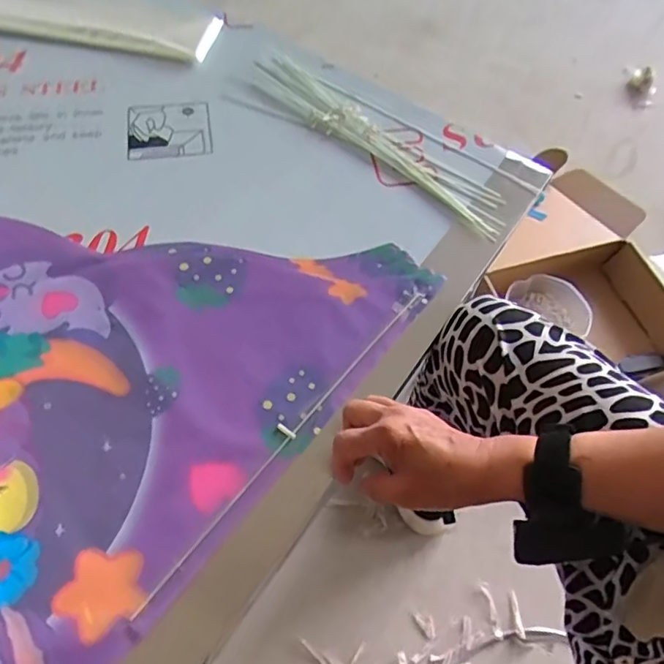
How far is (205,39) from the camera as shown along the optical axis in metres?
0.73

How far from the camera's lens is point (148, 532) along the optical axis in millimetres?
427

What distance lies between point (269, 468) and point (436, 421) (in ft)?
0.46

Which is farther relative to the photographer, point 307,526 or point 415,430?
point 307,526

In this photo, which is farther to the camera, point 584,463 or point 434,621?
point 434,621

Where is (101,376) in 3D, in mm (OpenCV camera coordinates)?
(-200, 38, 490)

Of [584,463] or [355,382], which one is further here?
[355,382]

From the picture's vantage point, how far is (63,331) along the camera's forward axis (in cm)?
51.1

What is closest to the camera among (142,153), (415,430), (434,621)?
(415,430)

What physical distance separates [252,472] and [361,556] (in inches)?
18.29

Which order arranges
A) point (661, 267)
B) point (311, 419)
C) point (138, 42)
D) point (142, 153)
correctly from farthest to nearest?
1. point (661, 267)
2. point (138, 42)
3. point (142, 153)
4. point (311, 419)

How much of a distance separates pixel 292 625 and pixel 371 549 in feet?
0.51

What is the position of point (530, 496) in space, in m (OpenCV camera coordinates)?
(0.135, 0.112, 0.385)

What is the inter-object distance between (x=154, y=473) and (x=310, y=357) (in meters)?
0.16

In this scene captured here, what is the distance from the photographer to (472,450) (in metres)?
0.41

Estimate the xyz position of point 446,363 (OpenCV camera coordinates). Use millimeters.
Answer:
(105, 29, 521)

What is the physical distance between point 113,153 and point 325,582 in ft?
2.12

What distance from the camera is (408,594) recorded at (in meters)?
0.83

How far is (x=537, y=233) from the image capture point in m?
1.20

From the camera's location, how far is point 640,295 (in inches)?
44.91

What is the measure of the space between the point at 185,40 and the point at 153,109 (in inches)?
5.13

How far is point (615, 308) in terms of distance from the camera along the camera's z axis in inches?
44.86

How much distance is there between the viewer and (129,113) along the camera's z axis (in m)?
0.67
